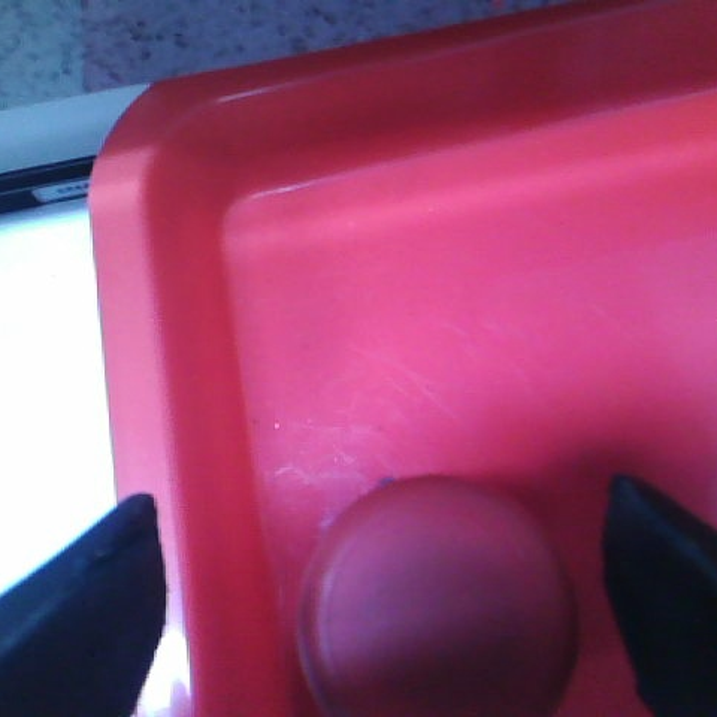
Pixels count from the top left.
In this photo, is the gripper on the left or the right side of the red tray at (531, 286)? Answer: left
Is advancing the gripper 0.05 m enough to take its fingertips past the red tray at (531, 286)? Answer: No.
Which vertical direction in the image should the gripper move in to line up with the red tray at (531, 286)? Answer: up
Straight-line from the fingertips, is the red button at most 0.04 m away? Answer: Yes.
